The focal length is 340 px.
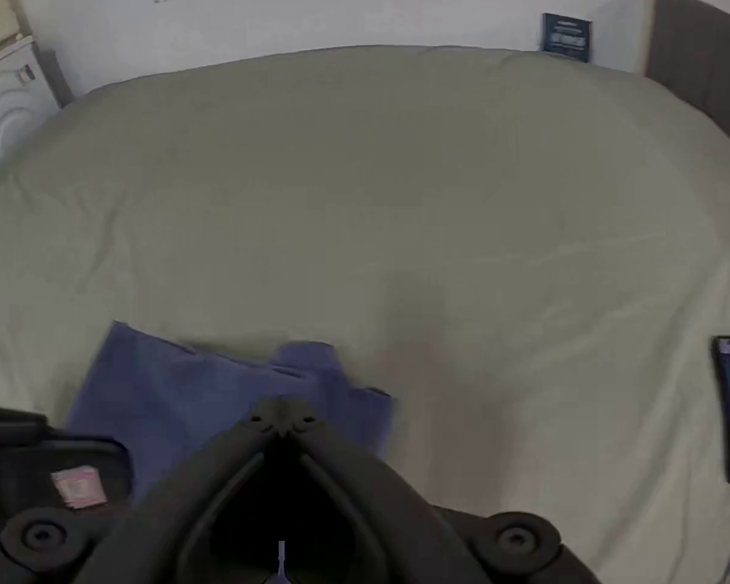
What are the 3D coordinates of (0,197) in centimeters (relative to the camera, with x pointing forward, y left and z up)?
(45.1, 82.1, 19.2)

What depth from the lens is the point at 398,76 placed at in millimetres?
620

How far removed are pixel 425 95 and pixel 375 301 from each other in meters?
0.444

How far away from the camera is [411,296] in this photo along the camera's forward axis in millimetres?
292

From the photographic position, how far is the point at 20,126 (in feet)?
2.259

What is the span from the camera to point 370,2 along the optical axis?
0.744 metres

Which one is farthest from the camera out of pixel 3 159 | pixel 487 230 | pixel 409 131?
pixel 3 159

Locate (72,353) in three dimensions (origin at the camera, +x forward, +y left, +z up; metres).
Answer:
(0.249, 0.277, -0.071)

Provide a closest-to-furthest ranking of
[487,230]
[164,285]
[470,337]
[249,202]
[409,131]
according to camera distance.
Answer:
[470,337]
[164,285]
[487,230]
[249,202]
[409,131]

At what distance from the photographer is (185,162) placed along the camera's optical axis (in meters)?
0.442

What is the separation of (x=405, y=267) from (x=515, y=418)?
0.517 ft

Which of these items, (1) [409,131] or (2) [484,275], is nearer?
(2) [484,275]

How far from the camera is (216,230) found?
0.344 meters

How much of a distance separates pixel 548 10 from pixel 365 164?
90.8cm

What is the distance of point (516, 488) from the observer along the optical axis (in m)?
0.203

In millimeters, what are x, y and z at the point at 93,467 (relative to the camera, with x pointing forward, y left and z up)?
(104, 109, -81)

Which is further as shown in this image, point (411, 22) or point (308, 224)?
point (411, 22)

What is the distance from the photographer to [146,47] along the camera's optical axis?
0.815 meters

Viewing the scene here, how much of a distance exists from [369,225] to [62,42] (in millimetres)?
1516

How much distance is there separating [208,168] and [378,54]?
0.601 m

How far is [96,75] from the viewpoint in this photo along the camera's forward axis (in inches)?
34.40

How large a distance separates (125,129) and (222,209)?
18.79 inches
